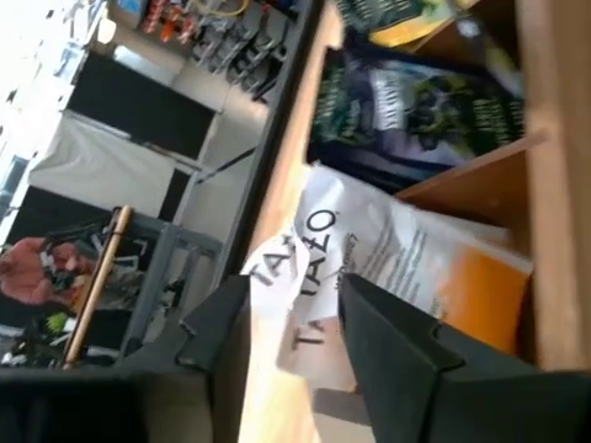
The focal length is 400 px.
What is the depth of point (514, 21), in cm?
15.0
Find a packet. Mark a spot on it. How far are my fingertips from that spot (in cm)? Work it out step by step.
Where the fingertips would meet: at (298, 295), depth ≈ 11.0 cm
Packet: at (397, 22), depth ≈ 18.0 cm
Forward = object depth - fingertip depth = 18.0 - 11.0 = 7.0 cm
Right of the fingertips ≈ 5.2 cm
Down from the fingertips ≈ -11.1 cm
Total distance = sqrt(forward^2 + right^2 + down^2) = sqrt(7.0^2 + 5.2^2 + (-11.1)^2) = 14.1 cm
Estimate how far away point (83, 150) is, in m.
4.262
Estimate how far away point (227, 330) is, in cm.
7.3
